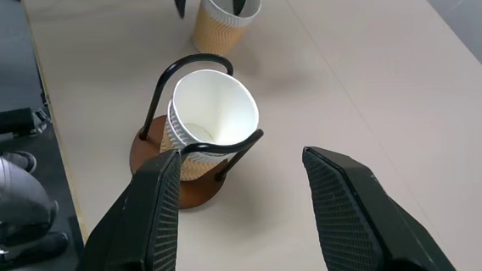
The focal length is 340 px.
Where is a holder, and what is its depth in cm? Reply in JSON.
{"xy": [196, 191], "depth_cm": 34.0}
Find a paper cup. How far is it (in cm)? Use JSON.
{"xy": [219, 30], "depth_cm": 40.6}
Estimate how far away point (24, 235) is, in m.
0.683
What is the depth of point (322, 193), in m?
0.089
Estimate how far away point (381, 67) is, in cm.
55.0
